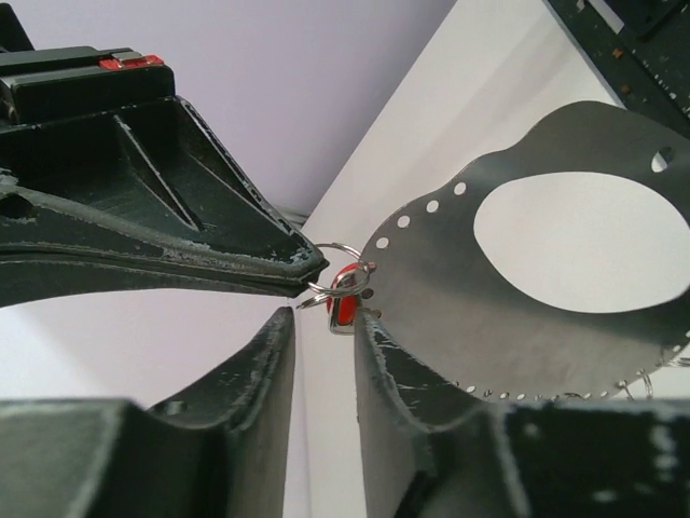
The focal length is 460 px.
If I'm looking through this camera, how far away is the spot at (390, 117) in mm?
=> About 822 mm.
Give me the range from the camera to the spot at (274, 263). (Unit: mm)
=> About 129 mm.
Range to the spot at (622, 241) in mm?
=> About 402 mm.
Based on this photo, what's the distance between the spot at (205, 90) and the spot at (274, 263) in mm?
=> About 833 mm.
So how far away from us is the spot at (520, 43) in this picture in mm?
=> About 566 mm.
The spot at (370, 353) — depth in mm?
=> About 108 mm.
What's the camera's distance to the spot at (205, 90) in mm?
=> About 860 mm.
